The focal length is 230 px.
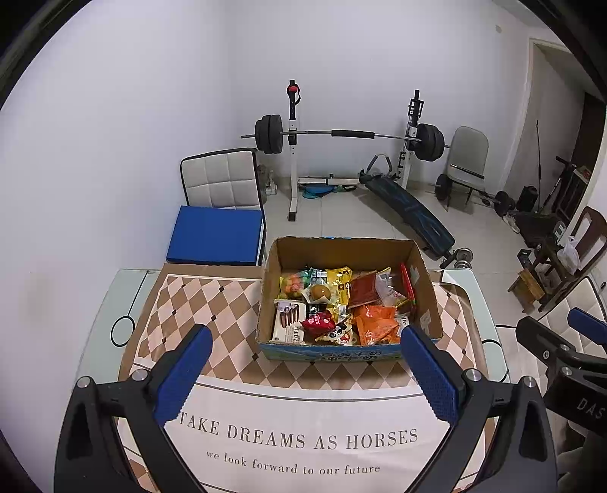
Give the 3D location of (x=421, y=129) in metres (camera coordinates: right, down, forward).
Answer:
(0.918, -1.007, 1.480)

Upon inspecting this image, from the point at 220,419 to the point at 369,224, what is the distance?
1.758 m

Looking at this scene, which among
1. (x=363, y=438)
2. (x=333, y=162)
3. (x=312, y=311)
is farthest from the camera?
(x=333, y=162)

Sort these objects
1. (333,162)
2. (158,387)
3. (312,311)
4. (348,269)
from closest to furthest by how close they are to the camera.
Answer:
(158,387), (312,311), (348,269), (333,162)

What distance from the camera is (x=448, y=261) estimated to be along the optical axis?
151.1cm

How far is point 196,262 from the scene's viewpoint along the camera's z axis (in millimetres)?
948

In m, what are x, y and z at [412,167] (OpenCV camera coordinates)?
(1.089, -0.907, 2.068)

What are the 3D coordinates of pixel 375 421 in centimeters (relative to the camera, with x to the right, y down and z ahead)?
(13.3, 31.2, 34.6)

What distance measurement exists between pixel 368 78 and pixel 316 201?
1.233m

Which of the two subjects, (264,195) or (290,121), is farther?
(264,195)

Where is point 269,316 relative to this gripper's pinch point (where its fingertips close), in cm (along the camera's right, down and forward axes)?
(-7.2, 8.5, 32.4)

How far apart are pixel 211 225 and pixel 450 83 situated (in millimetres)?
2235

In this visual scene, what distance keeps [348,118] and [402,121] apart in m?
0.489

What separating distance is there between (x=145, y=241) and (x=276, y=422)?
80.9 cm

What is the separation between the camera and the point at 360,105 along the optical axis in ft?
5.334

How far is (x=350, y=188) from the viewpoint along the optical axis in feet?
7.237

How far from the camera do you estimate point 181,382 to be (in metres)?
0.078

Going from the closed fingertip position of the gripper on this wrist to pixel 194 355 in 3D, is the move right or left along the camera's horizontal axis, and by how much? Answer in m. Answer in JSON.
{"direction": "left", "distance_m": 0.051}

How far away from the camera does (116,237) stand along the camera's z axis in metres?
0.601

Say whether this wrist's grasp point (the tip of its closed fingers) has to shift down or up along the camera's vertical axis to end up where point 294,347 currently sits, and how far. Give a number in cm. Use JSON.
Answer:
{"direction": "down", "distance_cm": 11.2}

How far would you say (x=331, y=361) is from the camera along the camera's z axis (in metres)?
0.429

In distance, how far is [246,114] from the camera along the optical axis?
5.588 feet

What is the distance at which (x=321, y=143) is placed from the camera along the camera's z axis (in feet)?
6.281

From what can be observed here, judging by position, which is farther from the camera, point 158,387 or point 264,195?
point 264,195

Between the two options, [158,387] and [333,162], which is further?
[333,162]

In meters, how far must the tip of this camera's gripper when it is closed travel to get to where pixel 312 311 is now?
0.357

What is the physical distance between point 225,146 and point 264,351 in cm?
156.7
